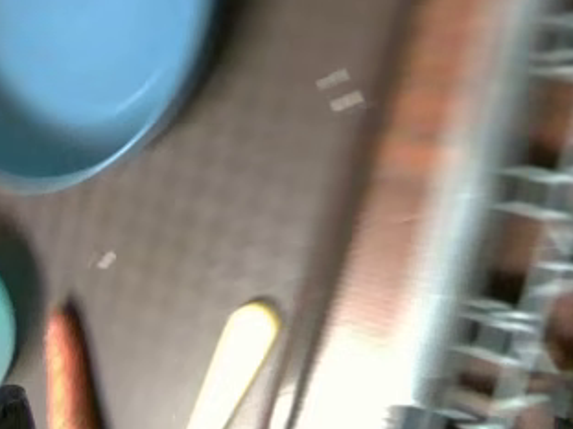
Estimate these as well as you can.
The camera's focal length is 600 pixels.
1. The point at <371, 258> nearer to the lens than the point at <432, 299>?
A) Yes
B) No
B)
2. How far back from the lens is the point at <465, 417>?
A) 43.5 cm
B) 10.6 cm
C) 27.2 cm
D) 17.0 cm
C)
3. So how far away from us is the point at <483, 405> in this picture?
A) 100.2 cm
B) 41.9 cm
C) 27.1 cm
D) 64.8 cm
C)
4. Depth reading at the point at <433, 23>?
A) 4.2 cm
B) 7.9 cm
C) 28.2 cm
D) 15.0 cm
C)
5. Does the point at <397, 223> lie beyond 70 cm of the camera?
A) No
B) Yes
A)
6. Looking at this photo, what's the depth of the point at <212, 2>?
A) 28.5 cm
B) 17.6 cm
A)
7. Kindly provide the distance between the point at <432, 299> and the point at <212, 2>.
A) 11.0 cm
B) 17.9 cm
B)
